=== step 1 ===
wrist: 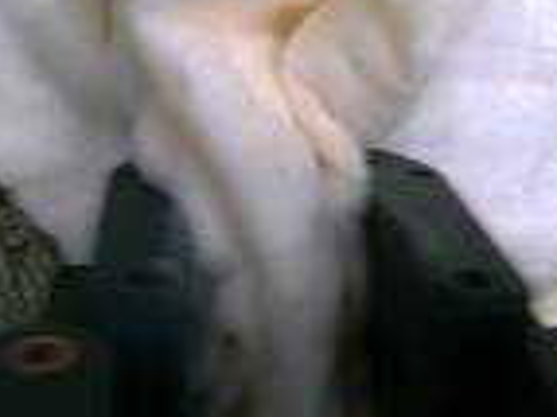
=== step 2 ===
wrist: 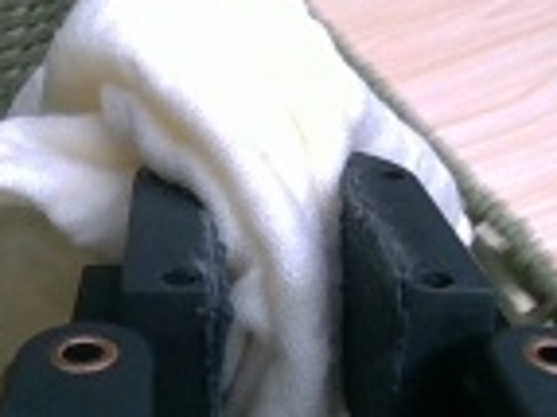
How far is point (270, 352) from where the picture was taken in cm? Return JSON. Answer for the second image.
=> {"result_cm": 9.3}
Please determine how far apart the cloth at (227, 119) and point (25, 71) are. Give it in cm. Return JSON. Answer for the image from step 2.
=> {"result_cm": 28.0}
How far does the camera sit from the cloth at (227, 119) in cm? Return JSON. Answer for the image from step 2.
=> {"result_cm": 9.6}
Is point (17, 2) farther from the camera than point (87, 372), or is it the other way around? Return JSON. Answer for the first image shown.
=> {"result": "point (17, 2)"}
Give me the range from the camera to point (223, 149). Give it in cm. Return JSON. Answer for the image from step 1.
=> {"result_cm": 8.9}
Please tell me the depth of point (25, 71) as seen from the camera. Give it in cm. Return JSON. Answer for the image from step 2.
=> {"result_cm": 35.2}
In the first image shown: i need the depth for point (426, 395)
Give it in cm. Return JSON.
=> {"result_cm": 7.9}
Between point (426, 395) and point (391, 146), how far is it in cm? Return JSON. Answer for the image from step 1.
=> {"result_cm": 3.1}
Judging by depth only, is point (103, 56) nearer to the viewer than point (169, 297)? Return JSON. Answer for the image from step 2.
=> {"result": false}
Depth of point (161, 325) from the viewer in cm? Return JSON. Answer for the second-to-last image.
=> {"result_cm": 7.4}
